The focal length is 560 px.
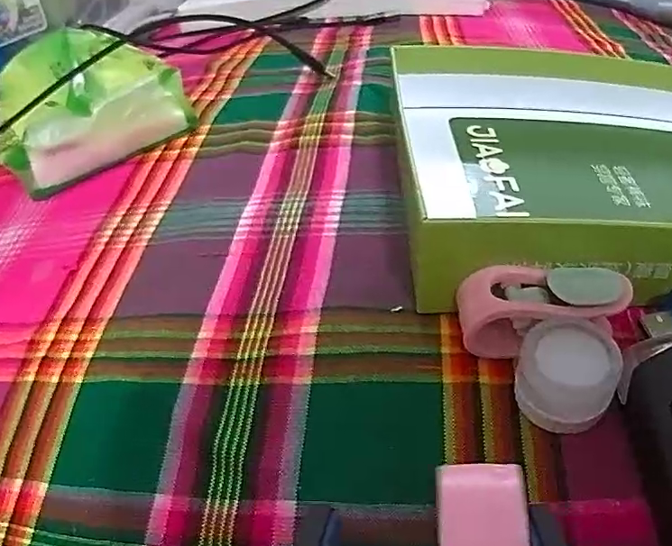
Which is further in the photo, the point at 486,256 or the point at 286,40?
the point at 286,40

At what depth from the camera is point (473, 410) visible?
5.63 inches

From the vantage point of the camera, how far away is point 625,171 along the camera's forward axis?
226mm

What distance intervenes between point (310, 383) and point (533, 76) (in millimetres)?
198

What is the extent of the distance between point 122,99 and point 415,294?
0.175 meters

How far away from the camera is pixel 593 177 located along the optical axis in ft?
0.729

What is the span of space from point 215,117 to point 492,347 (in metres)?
0.208

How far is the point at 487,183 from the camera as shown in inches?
8.65

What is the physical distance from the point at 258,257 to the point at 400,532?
113 mm

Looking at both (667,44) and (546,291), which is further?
(667,44)

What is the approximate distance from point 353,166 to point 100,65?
145mm

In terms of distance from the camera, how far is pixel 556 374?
12.9 cm

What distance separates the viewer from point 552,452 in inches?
5.13

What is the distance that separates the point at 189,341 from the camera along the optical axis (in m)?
0.173

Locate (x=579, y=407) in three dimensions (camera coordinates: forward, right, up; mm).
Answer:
(126, 60, -33)

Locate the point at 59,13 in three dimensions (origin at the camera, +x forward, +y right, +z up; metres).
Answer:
(0.492, -0.296, 0.283)

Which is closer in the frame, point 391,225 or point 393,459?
point 393,459

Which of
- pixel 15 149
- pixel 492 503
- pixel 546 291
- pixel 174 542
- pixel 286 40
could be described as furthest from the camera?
pixel 286 40

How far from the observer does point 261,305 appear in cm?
18.1

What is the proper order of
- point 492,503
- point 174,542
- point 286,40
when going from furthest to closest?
point 286,40
point 174,542
point 492,503

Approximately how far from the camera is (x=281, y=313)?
17.7 cm

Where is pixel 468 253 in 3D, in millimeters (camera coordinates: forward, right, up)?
(152, 37, 6)

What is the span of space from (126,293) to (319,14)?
0.331m
